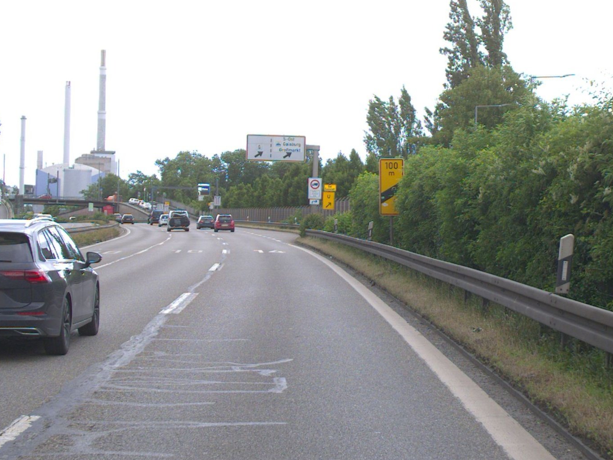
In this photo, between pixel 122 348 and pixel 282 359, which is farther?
pixel 122 348

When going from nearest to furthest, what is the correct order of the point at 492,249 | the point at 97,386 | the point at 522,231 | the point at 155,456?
the point at 155,456 < the point at 97,386 < the point at 522,231 < the point at 492,249

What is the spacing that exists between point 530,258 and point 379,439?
32.5ft

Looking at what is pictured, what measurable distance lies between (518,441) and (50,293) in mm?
5984

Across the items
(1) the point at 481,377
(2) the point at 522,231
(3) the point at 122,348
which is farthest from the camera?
(2) the point at 522,231

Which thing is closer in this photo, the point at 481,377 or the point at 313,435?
the point at 313,435

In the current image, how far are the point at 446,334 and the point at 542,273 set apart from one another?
1.44 metres

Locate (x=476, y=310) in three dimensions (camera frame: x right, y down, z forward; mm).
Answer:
(2353, 1113, 21257)

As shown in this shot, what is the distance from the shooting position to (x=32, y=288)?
48.2 ft

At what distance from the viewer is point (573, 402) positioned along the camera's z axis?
37.0 ft

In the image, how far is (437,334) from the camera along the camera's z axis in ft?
65.7

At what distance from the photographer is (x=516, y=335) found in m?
16.6

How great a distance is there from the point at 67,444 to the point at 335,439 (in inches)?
72.6

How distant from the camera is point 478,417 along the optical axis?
38.3 ft

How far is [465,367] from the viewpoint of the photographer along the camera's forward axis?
51.1ft

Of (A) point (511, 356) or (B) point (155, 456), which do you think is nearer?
(B) point (155, 456)

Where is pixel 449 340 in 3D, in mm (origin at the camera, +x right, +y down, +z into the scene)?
(1745, 1347, 18769)

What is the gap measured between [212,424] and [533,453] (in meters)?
2.47

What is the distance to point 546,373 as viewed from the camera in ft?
43.3

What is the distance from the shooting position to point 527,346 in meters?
15.8

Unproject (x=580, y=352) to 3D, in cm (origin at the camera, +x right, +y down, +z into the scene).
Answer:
(245, 109, 1371)

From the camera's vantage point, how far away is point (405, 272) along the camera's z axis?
33971 mm

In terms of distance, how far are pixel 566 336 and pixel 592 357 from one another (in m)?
1.06
